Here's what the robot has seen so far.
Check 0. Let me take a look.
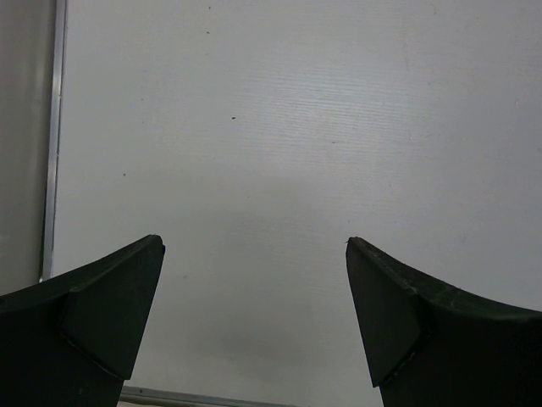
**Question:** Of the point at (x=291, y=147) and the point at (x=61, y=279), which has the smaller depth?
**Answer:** The point at (x=61, y=279).

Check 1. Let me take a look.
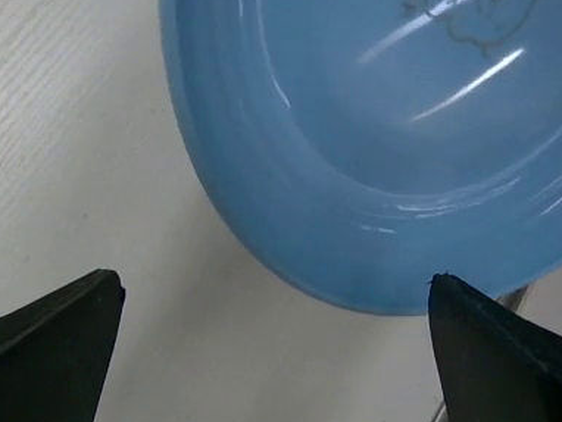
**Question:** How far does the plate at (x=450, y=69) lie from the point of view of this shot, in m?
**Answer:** Approximately 0.173 metres.

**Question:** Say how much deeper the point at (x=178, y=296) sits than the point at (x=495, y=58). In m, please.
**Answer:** Approximately 0.191 metres.

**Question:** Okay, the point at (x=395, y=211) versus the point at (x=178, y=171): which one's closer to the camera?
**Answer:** The point at (x=395, y=211).

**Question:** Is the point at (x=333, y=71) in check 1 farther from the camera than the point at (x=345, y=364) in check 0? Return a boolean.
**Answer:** False

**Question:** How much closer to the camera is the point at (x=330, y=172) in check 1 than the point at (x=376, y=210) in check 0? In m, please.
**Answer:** 0.186 metres.

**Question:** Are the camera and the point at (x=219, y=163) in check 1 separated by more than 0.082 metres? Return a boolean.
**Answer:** True

